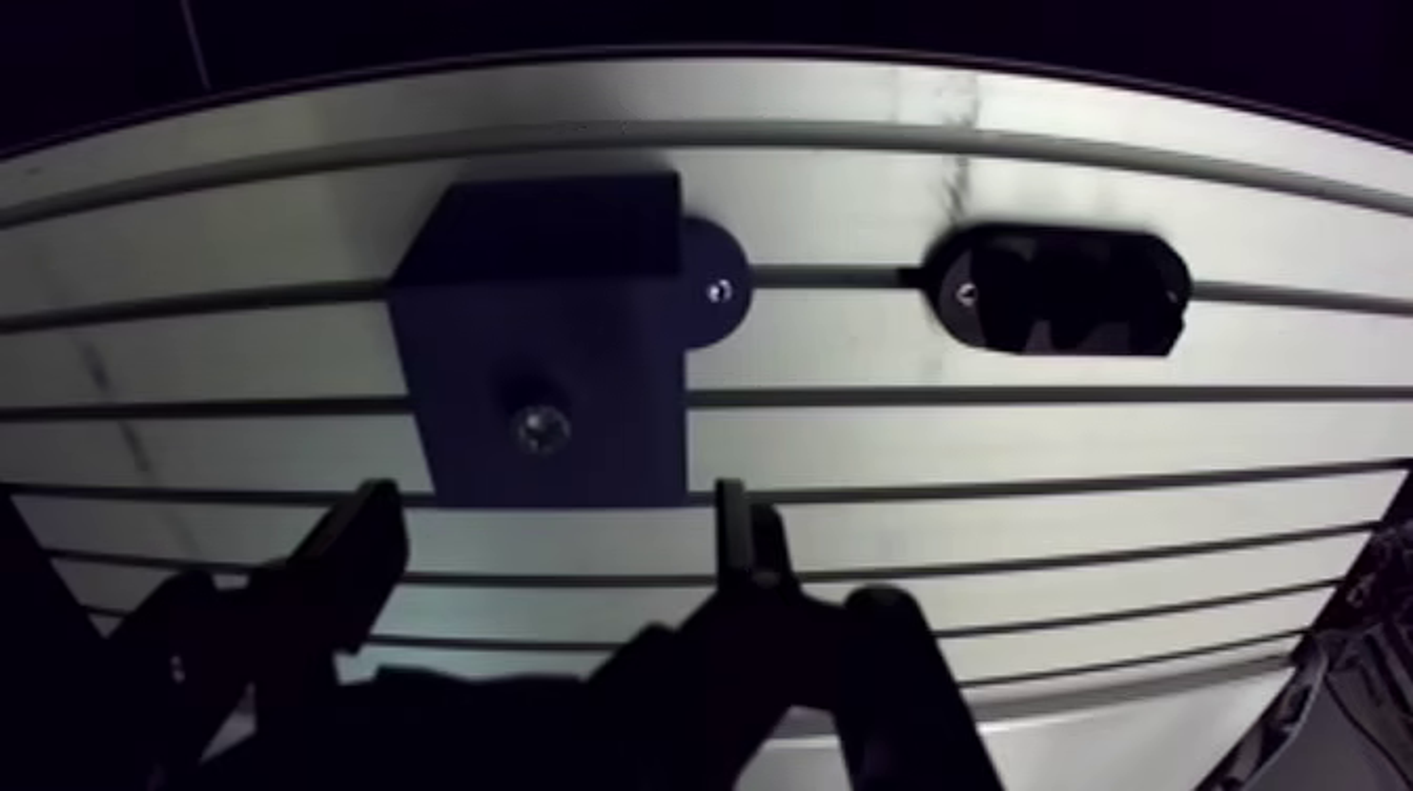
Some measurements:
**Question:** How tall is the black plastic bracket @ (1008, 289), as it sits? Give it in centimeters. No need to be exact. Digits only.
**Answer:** 4

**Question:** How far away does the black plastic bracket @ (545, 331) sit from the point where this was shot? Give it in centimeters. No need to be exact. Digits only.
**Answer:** 20

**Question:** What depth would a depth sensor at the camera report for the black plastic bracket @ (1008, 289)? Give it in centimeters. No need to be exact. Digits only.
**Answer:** 25

